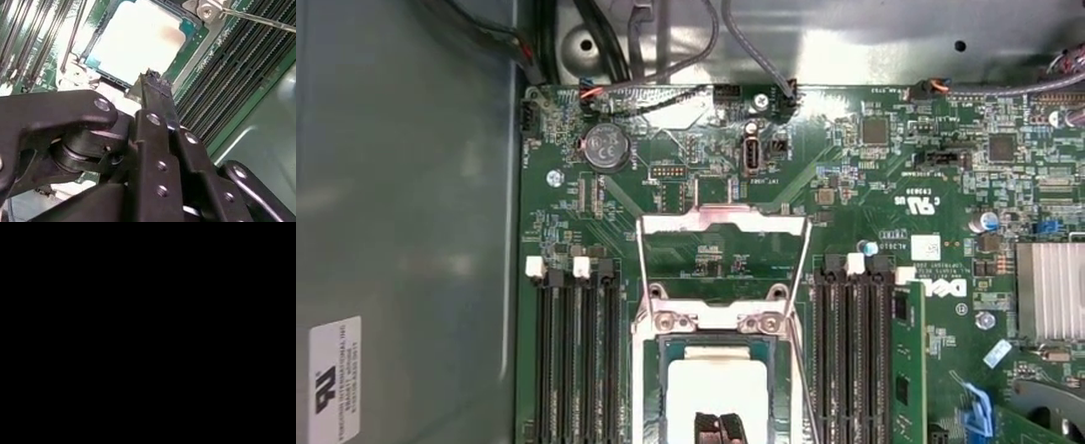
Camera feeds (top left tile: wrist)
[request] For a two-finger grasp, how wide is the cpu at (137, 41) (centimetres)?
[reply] Around 4.3 cm
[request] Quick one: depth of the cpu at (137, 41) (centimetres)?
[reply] Around 19.6 cm
